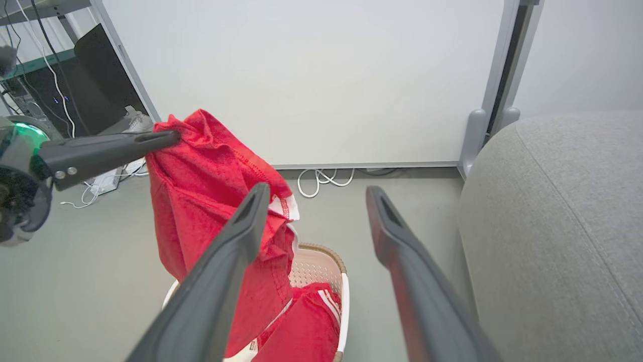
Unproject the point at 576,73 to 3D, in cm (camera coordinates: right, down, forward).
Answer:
(59.0, -24.0, 52.6)

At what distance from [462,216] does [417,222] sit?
0.205 metres

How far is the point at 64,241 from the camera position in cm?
80.8

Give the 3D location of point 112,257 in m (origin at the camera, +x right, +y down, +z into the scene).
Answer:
(-0.629, 0.240, 0.719)

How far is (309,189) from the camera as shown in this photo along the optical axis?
0.838 meters

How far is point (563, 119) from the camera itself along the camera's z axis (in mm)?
339

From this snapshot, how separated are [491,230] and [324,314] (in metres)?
0.300

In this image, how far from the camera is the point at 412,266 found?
68mm

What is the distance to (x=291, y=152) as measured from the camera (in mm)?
802

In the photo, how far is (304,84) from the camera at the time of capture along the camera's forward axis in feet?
2.145

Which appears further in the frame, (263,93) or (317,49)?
(263,93)

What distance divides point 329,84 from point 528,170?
48.0 centimetres

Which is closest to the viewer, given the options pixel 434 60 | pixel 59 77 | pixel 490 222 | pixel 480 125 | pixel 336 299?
pixel 490 222

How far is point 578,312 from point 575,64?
61.5 centimetres

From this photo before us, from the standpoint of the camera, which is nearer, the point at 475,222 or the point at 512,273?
the point at 512,273

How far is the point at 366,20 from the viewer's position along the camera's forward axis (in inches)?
21.31

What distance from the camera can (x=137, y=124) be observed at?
4.646ft

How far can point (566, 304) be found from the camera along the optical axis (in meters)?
0.196

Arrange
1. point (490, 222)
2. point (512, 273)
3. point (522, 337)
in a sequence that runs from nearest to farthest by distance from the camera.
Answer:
point (522, 337)
point (512, 273)
point (490, 222)

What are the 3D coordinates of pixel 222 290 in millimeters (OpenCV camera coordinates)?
(-26, 30, 64)

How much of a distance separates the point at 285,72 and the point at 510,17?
1.695 feet

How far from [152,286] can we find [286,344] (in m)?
0.449

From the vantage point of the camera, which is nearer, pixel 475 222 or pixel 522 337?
pixel 522 337
